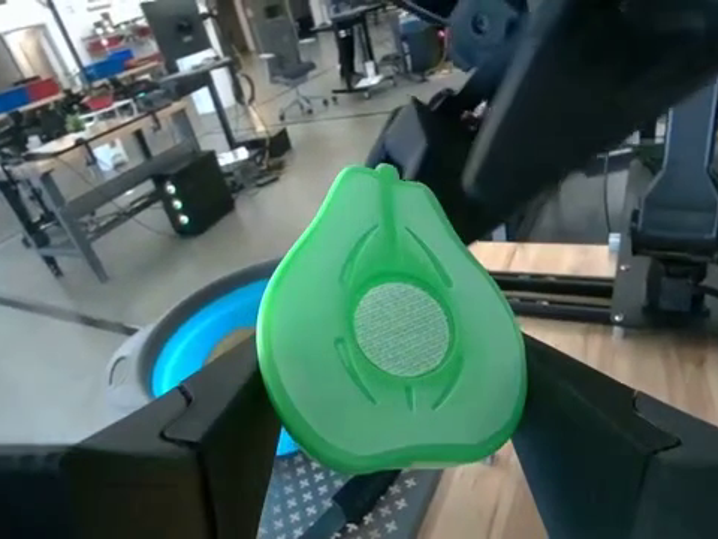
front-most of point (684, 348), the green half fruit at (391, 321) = green half fruit at (391, 321)
